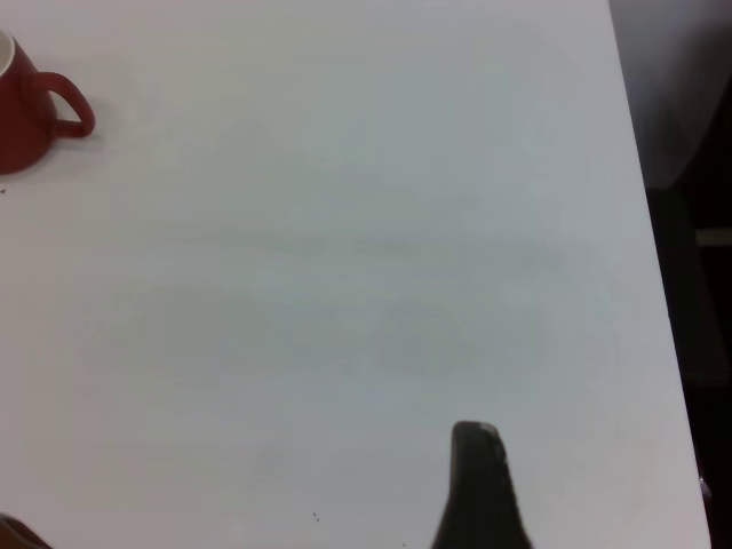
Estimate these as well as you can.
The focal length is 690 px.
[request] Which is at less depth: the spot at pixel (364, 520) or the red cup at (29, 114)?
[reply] The spot at pixel (364, 520).
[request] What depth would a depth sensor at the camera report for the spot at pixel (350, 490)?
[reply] 45.3 cm.
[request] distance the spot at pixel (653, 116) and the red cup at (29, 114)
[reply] 83.3 cm.
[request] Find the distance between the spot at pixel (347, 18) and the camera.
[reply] 65.5 cm.
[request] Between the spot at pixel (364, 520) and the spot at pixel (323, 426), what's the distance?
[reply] 6.7 cm.
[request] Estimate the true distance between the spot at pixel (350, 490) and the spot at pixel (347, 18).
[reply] 43.2 cm.
